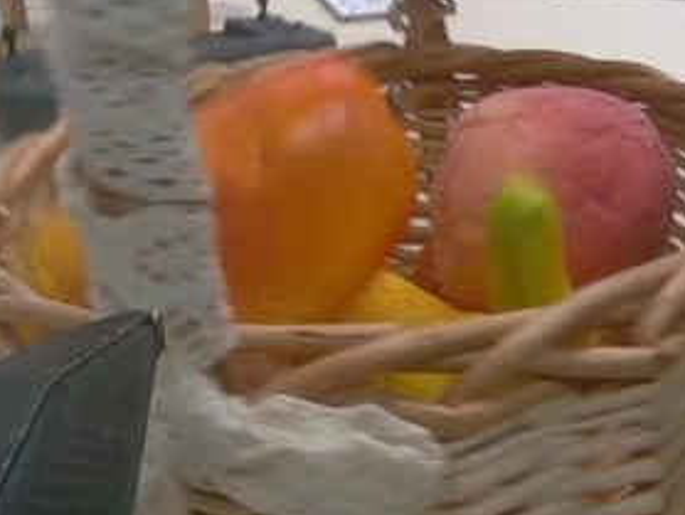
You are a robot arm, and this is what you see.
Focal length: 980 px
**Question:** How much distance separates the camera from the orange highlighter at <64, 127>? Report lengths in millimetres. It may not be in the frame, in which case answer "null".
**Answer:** null

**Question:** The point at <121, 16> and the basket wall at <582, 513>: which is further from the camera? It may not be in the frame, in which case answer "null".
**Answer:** Between the point at <121, 16> and the basket wall at <582, 513>, the object deeper in the scene is the basket wall at <582, 513>.

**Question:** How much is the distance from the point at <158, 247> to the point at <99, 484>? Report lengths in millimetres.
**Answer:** As the crow flies, the point at <158, 247> to the point at <99, 484> is 53 mm.

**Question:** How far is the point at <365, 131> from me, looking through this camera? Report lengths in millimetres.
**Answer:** In this image, the depth of the point at <365, 131> is roughly 226 mm.

